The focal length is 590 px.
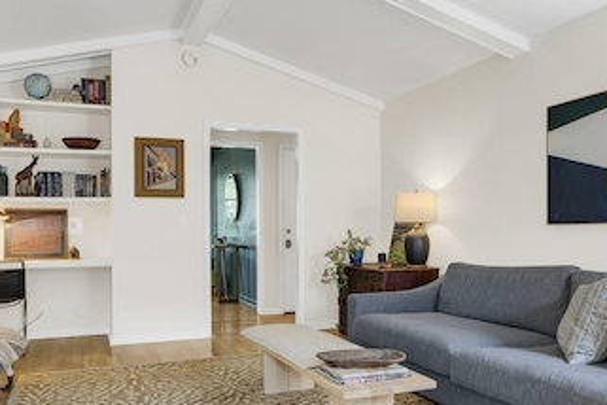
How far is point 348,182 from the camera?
19.9 ft

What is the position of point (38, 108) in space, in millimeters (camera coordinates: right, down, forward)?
(-2385, -830, 5375)

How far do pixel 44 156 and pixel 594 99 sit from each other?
4.44m

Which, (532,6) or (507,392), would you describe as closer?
(507,392)

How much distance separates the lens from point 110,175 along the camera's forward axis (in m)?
5.30

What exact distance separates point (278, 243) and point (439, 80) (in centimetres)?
279

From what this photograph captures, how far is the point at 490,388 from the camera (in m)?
2.66

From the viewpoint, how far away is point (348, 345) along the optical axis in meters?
3.12

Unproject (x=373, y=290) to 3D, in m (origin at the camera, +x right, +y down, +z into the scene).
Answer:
(0.59, 0.76, 4.98)

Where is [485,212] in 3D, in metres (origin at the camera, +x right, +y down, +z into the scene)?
(1.39, 0.09, 4.56)

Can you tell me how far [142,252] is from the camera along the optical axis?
523 centimetres

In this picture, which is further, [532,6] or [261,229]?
[261,229]

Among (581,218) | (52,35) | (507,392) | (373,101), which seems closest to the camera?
(507,392)

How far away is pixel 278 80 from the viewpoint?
5.83 meters

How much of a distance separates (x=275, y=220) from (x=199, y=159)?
183 centimetres

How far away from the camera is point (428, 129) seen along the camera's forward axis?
531cm

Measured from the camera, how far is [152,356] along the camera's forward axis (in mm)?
4569

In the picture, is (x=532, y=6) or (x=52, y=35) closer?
(x=532, y=6)

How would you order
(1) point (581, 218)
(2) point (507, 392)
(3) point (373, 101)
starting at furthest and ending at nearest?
(3) point (373, 101)
(1) point (581, 218)
(2) point (507, 392)

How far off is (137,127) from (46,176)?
90 cm

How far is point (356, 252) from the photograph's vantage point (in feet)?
18.5

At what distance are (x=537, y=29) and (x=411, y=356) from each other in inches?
92.5

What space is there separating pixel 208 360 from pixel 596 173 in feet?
9.63
